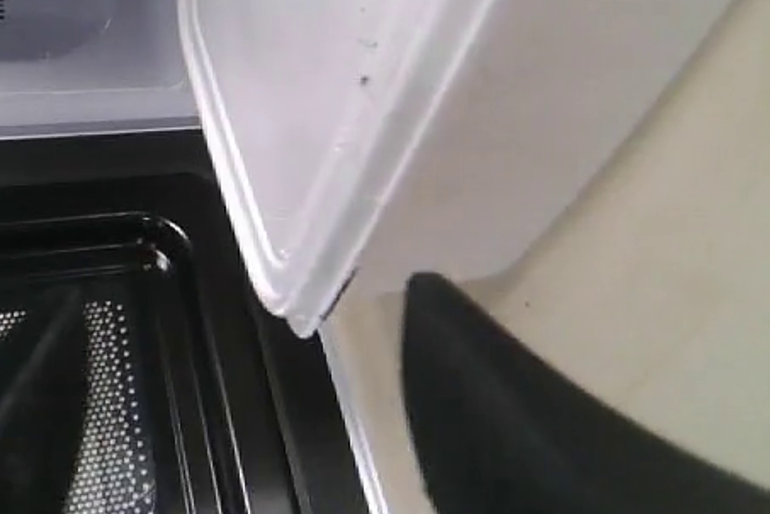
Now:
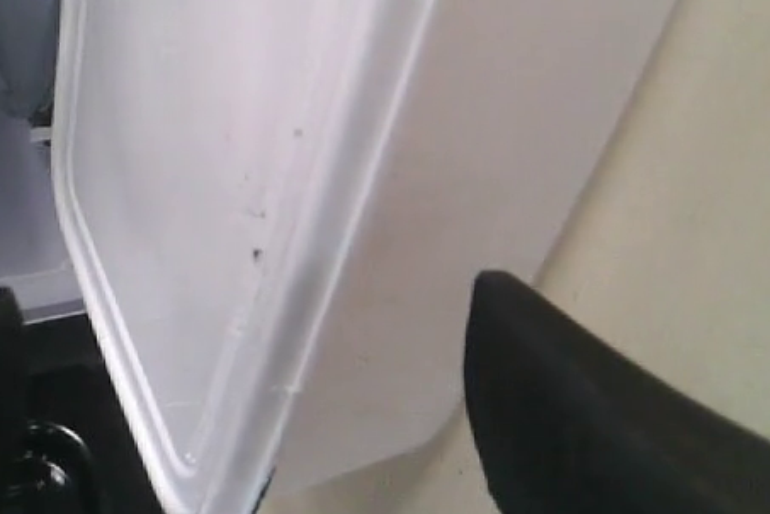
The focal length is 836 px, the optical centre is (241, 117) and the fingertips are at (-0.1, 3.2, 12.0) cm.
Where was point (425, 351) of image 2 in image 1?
[511, 190]
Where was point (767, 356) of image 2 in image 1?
out of view
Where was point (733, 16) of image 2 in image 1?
out of view
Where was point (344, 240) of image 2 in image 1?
[447, 75]
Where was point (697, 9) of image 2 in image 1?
out of view
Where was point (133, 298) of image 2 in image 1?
[243, 115]
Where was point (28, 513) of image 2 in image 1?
[134, 288]
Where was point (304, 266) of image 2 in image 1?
[406, 95]
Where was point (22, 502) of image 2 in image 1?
[130, 279]
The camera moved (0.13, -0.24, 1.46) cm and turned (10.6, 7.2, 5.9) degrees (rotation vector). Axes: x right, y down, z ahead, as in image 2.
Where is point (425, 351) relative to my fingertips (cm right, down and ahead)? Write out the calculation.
Match in image 1: (511, 190)
Lens distortion: small
Without the rotation = (511, 190) rotated by (-10.6, -7.2, -5.9) degrees = (419, 322)
Shift in y = 322 − 351 = -29 px
Pixels from centre = 322 − 117 = 205 px
Depth = (focal length × move down − pixels from centre × move ahead) ÷ shift = (836 × (-0.24) − 205 × 1.46) ÷ (-29) = (-200.64 − 299.3) ÷ (-29) = -499.94 ÷ (-29) = 17.2 cm
Right of the camera = (x − centre x) × depth ÷ focal length = (425 − 241) × 17.2 ÷ 836 = 3.8 cm
Down from the camera = (y − centre y) × depth ÷ focal length = (351 − 117) × 17.2 ÷ 836 = 4.8 cm
Offset = (right, down, depth) − fingertips = (3.8, 4.8, 17.2) − (-0.1, 3.2, 12.0) = (3.9, 1.6, 5.2) cm
Between the fingers? no
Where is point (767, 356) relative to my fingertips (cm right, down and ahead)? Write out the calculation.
Match in image 1: out of view, so can't triangulate
Depth by eye ≈ 13.0 cm
Right of the camera = (x − centre x) × depth ÷ focal length = (767 − 241) × 13.0 ÷ 836 = 8.2 cm
Down from the camera = (y − centre y) × depth ÷ focal length = (356 − 117) × 13.0 ÷ 836 = 3.7 cm
Offset = (right, down, depth) − fingertips = (8.2, 3.7, 13.0) − (-0.1, 3.2, 12.0) = (8.3, 0.5, 1.0) cm
Between the fingers? no
